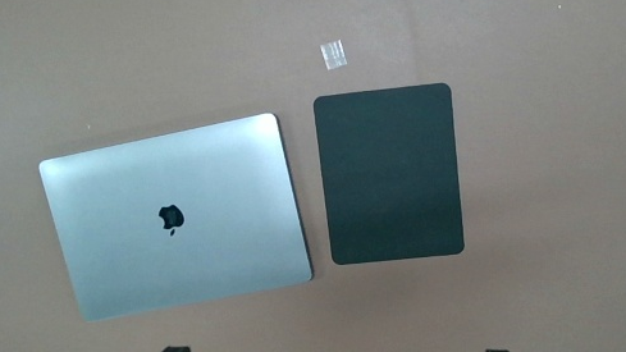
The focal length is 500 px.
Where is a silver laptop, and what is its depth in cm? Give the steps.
Pixel: (182, 218)
Edge pixels: (61, 245), (293, 196)
Apparent size = sqrt((293 - 61)^2 + (245 - 196)^2) = 237 px
True size ≈ 30.8 cm
Depth = focal length * true size / apparent size = 500 * 30.8 / 237 = 65.0 cm
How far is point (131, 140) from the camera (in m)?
0.609
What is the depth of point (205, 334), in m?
0.640
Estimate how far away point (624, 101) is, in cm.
57.8
